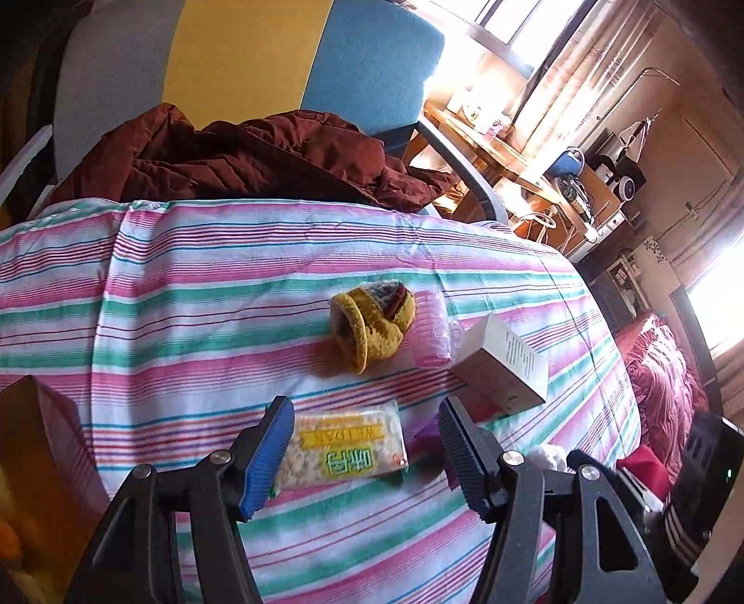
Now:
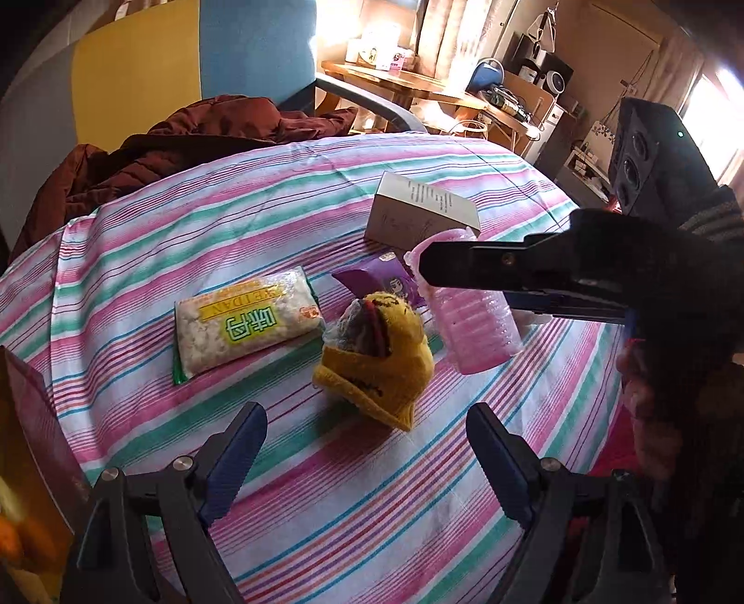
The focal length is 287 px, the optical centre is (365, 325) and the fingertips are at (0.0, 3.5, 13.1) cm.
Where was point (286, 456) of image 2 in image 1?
[347, 567]
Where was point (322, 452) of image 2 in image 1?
[377, 565]
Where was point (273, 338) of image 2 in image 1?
[364, 475]
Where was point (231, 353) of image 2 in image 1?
[324, 482]
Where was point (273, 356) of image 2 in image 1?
[355, 483]
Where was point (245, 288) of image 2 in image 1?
[347, 420]
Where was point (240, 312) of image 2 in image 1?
[341, 448]
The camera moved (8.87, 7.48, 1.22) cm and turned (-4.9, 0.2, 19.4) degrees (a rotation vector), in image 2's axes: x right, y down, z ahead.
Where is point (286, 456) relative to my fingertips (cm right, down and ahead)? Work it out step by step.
In image 1: (347, 567)
Lens distortion: too large to triangulate
Estimated depth: about 14.9 cm
Right of the camera: about -4.6 cm
Down from the camera: about 7.6 cm
From the fingertips = (right, down, depth) - fingertips = (-4.6, 7.6, 14.9) - (0.0, 3.5, 13.1) = (-4.6, 4.1, 1.8) cm
Between the fingers? no
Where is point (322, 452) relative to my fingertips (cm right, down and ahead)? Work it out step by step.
In image 1: (377, 565)
Lens distortion: too large to triangulate
Estimated depth: about 15.6 cm
Right of the camera: about -2.6 cm
Down from the camera: about 7.5 cm
From the fingertips = (right, down, depth) - fingertips = (-2.6, 7.5, 15.6) - (0.0, 3.5, 13.1) = (-2.6, 4.0, 2.5) cm
Between the fingers? no
